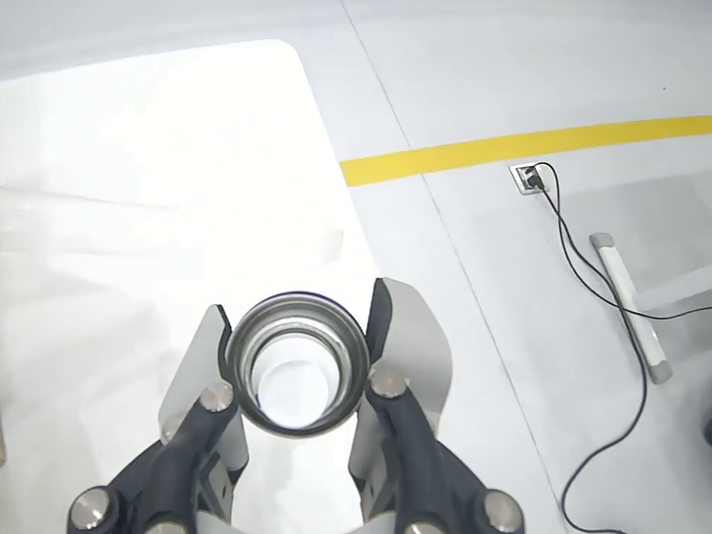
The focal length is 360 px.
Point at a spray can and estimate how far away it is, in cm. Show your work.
Position in the image: (354, 374)
Opposite edges: (263, 301), (335, 427)
Size in pixels = √((335 − 263)² + (427 − 301)²) = 145 px
True size ≈ 3.9 cm
Distance = focal length × true size ÷ size in pixels = 360 × 3.9 ÷ 145 = 9.7 cm
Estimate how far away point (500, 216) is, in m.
1.083
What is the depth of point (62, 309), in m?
0.284
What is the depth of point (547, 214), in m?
1.103
